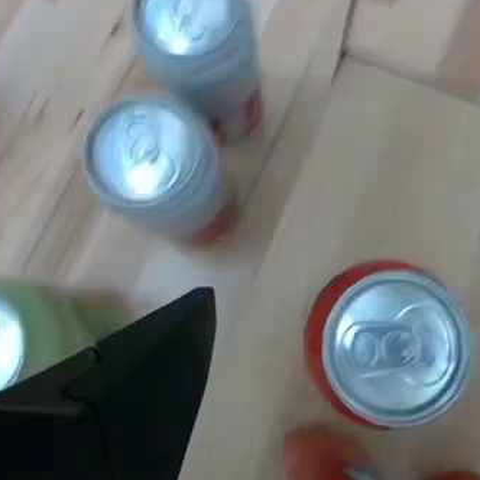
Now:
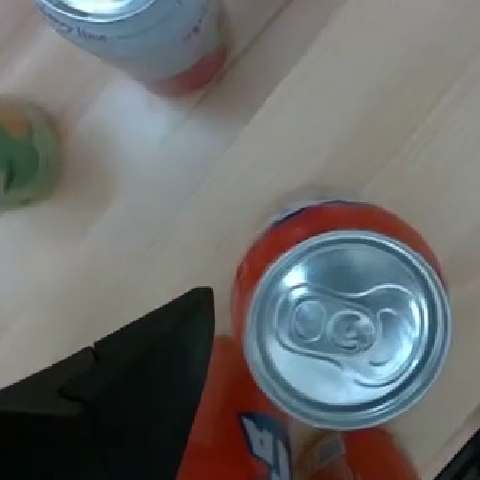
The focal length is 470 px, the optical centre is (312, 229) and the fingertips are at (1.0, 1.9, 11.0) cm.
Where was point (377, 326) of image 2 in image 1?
[415, 337]
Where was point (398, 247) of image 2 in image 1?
[411, 278]
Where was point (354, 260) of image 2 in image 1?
[384, 296]
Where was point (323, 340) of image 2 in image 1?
[381, 359]
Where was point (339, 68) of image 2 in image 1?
[325, 185]
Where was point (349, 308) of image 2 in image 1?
[391, 330]
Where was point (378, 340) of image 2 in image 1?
[420, 348]
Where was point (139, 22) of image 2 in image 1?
[178, 197]
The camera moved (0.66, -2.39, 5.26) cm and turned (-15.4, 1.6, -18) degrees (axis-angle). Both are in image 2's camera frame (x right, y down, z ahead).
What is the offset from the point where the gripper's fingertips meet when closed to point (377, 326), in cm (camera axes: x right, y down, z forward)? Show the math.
Match in image 1: (415, 337)
Lens distortion: small
Corrected for the turn = (415, 337) rotated by (15.4, -1.6, 18) degrees = (381, 234)
Disparity in y = 234 - 326 = -92 px
Pixels from centre = 234 - 229 = 5 px
Depth = (focal length * move down - pixels from centre * move ahead) / disparity = (470 * (-2.39) - 5 * 5.26) / (-92) = (-1123.3 - 26.3) / (-92) = -1149.6 / (-92) = 12.5 cm
Right of the camera = (x - centre x) * depth / focal length = (377 - 312) * 12.5 / 470 = 1.7 cm
Down from the camera = (y - centre y) * depth / focal length = (326 - 229) * 12.5 / 470 = 2.6 cm
From the fingertips = (right, down, depth) - fingertips = (1.7, 2.6, 12.5) - (1.0, 1.9, 11.0) = (0.7, 0.7, 1.5) cm
Would the fingertips close on that exact spot? maybe
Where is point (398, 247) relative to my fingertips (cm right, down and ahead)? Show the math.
Match in image 1: (411, 278)
Lens distortion: small
Corrected for the turn = (411, 278) rotated by (15.4, -1.6, 18) degrees = (397, 179)
Disparity in y = 179 - 247 = -68 px
Pixels from centre = 179 - 229 = -50 px
Depth = (focal length * move down - pixels from centre * move ahead) / disparity = (470 * (-2.39) - (-50) * 5.26) / (-68) = (-1123.3 - (-263)) / (-68) = -860.3 / (-68) = 12.7 cm
Right of the camera = (x - centre x) * depth / focal length = (398 - 312) * 12.7 / 470 = 2.3 cm
Down from the camera = (y - centre y) * depth / focal length = (247 - 229) * 12.7 / 470 = 0.5 cm
From the fingertips = (right, down, depth) - fingertips = (2.3, 0.5, 12.7) - (1.0, 1.9, 11.0) = (1.3, -1.4, 1.7) cm
Would the fingertips close on that exact spot? no
